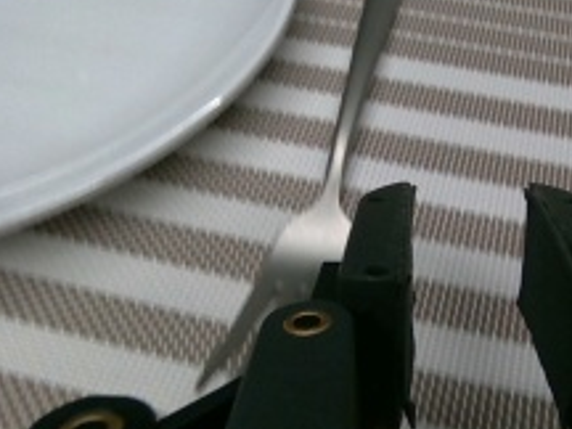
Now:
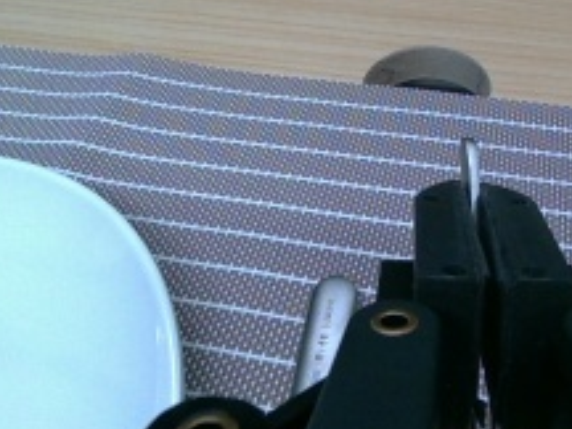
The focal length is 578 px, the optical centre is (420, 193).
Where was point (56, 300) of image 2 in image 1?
out of view
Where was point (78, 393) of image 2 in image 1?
out of view
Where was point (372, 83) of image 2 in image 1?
out of view
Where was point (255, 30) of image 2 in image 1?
out of view
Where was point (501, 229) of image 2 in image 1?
on the gripper
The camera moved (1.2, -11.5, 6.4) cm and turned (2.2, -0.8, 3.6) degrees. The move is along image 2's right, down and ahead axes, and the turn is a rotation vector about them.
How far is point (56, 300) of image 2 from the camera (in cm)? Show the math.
Match in image 1: out of view, so can't triangulate
Depth ≈ 16.1 cm
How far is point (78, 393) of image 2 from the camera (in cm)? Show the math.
Match in image 1: out of view, so can't triangulate
Depth ≈ 14.5 cm
